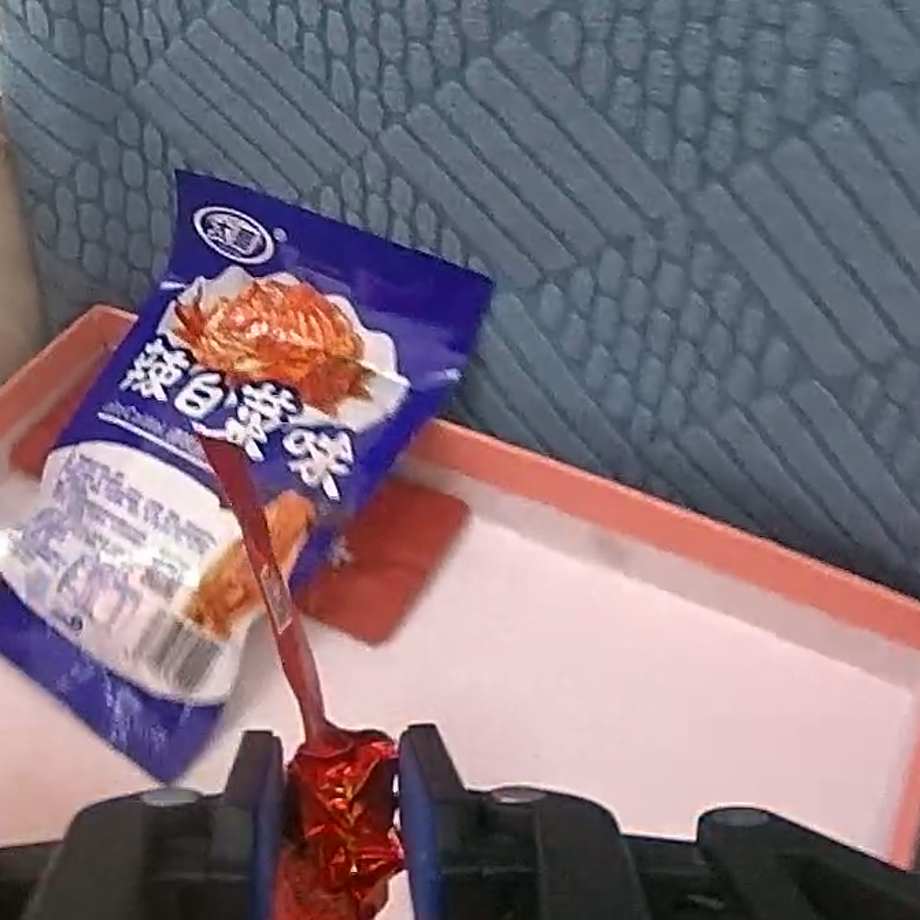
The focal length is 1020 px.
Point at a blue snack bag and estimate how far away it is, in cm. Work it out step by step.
Position in the image: (288, 332)
Edges: (105, 740), (342, 224)
Size in the image = sqrt((342 - 105)**2 + (740 - 224)**2) = 568 px
Physical size ~ 15.7 cm
Distance from the camera = focal length * physical size / size in the image = 1020 * 15.7 / 568 = 28.2 cm
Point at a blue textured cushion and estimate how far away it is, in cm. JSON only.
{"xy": [830, 36], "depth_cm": 18.3}
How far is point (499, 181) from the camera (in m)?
0.256
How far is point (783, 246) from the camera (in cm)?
22.1
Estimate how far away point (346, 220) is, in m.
0.283
